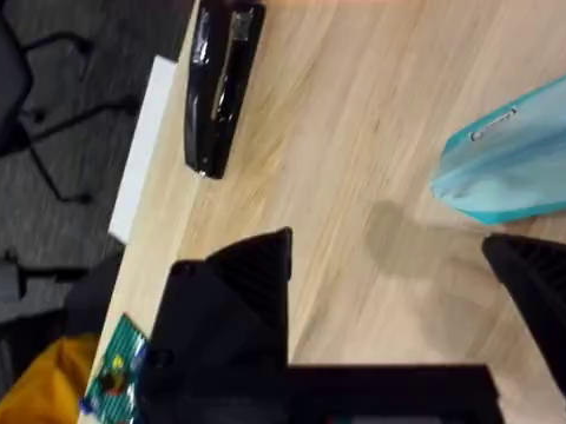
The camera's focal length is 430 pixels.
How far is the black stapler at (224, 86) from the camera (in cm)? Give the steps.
Real size ≈ 6.2 cm
Endpoints: (188, 80), (246, 91)
Apparent size = sqrt((246 - 188)^2 + (91 - 80)^2) = 59 px
Depth = focal length * real size / apparent size = 430 * 6.2 / 59 = 45.2 cm
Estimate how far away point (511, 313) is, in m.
0.332
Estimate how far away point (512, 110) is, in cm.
29.4
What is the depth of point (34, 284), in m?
2.343
